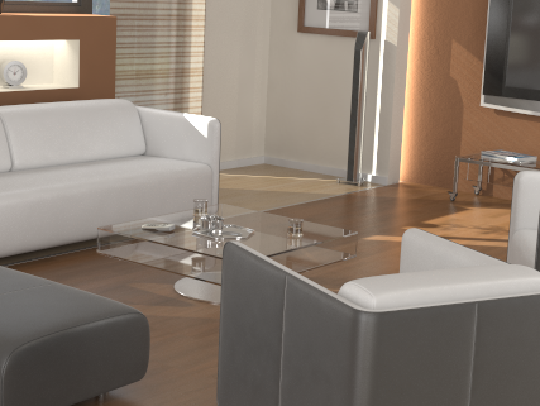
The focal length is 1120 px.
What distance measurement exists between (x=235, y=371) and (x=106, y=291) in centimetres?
186

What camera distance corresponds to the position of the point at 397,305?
3080mm

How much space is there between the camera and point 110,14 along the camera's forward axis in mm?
7748

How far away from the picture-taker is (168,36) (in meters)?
8.22

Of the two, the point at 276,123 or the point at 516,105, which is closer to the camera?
the point at 516,105

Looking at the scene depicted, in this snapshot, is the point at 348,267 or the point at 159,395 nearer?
the point at 159,395

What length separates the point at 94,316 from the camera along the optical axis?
12.9ft

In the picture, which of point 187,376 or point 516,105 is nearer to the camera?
point 187,376

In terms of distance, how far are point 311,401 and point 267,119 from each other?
6178 millimetres

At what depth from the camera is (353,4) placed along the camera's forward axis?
8.61 meters

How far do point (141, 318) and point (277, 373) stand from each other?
806 mm

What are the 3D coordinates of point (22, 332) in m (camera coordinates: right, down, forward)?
(-0.81, 0.42, 3.74)

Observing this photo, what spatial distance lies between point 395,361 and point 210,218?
2521 mm

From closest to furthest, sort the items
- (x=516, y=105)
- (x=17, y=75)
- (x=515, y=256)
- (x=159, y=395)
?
(x=159, y=395), (x=515, y=256), (x=17, y=75), (x=516, y=105)

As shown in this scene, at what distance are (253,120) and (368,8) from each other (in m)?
1.37

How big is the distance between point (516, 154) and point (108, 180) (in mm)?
3147

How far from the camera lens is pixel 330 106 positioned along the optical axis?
8.88 m

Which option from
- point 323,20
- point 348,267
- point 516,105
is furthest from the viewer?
point 323,20

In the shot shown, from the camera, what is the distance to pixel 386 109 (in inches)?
337

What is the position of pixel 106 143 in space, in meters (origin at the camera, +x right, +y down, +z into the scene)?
(-0.99, -0.36, 6.94)

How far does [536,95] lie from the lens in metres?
7.92

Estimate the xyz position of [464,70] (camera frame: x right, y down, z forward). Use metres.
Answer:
(1.47, -1.00, 8.37)

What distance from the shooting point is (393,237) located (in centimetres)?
686
